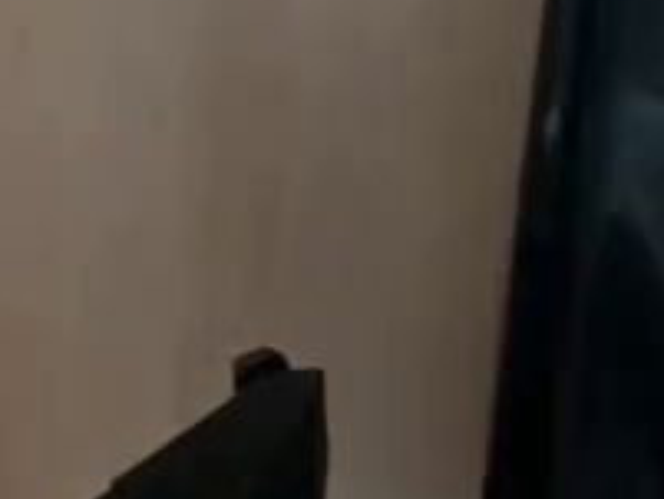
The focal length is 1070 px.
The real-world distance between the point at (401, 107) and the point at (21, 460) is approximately 0.063 m.
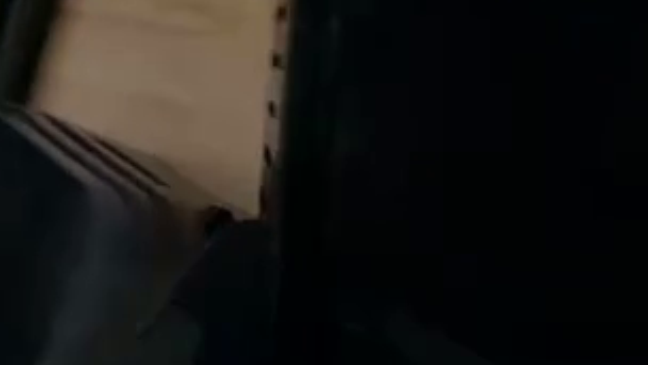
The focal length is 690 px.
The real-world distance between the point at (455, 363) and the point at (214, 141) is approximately 0.364 m.
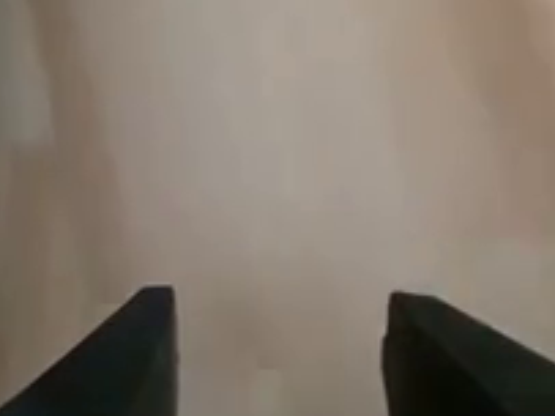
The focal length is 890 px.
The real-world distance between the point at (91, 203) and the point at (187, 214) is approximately 0.028 m.
